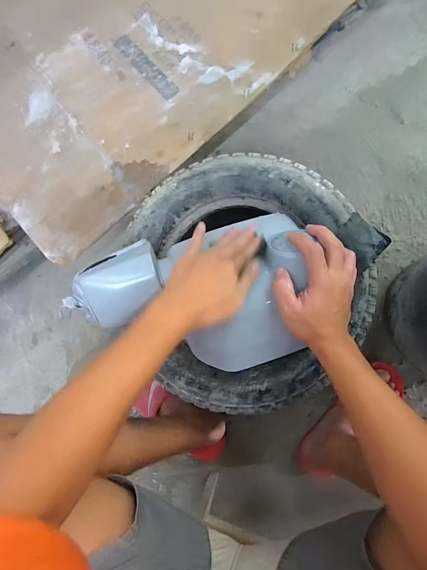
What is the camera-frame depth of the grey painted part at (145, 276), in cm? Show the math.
Edges: (63, 306), (303, 257)
Physical span parallel to the image plane ~ 35.2 cm
Apparent span = sqrt((303 - 63)**2 + (306 - 257)**2) = 245 px
Focal length ~ 300 px
Depth = focal length * physical span / apparent span = 300 * 35.2 / 245 = 43.1 cm
